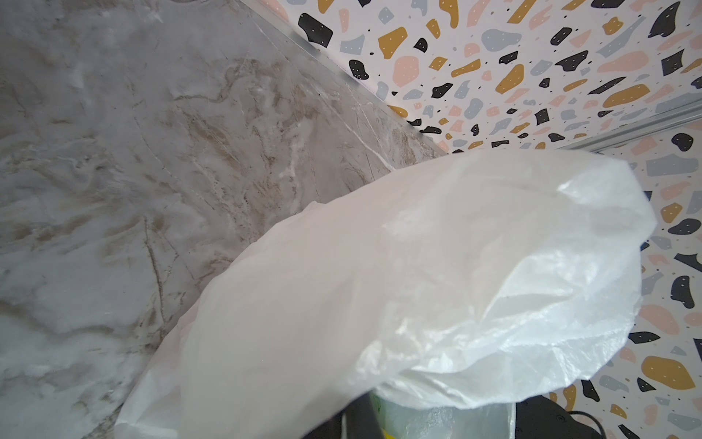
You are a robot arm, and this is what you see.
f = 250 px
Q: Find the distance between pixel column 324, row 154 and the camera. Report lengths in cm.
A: The camera is 38 centimeters from pixel column 324, row 154.
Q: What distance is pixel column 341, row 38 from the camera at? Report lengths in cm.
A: 41 centimeters.
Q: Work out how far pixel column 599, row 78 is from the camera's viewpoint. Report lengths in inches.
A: Maybe 18 inches.
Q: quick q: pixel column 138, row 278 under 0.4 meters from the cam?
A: Yep
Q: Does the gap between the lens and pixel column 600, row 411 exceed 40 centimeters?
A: Yep
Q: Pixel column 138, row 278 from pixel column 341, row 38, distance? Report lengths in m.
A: About 0.43 meters.
